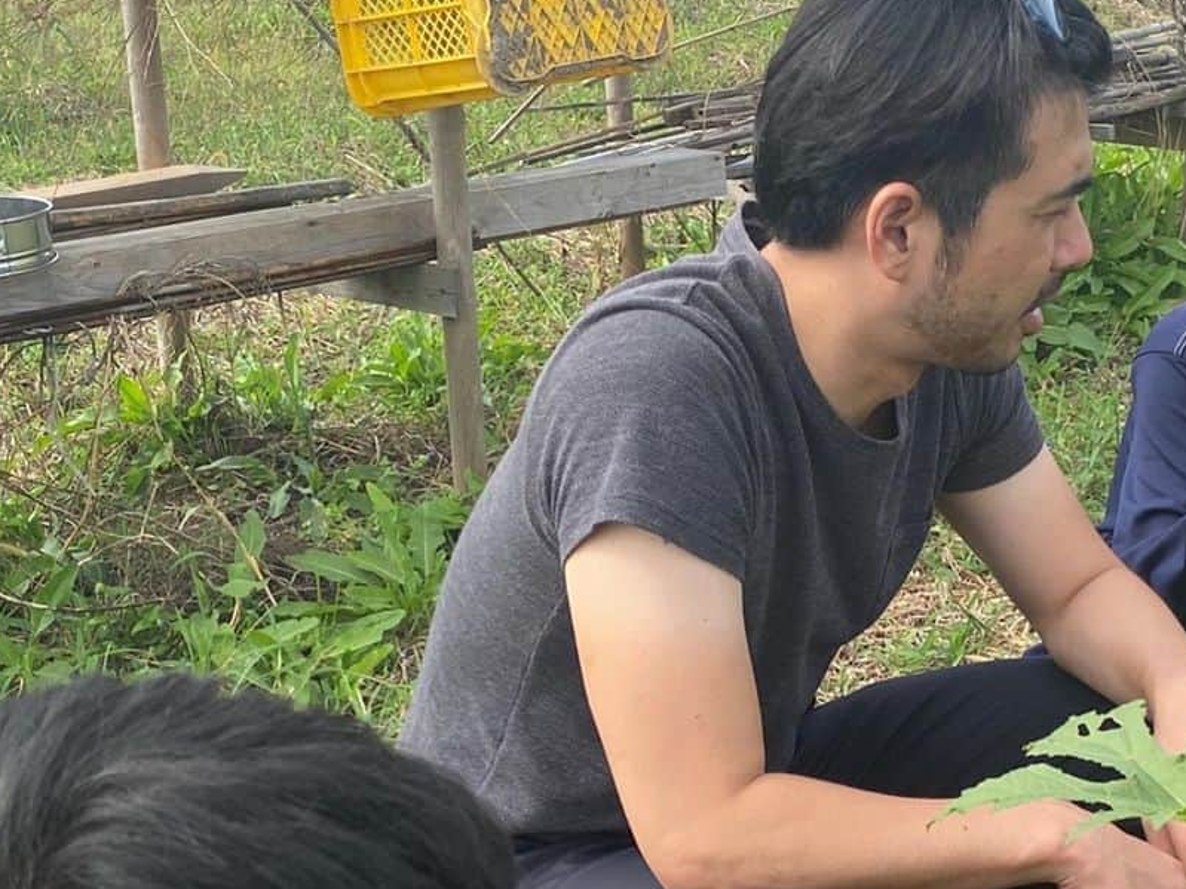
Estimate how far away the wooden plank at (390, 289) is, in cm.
396.1
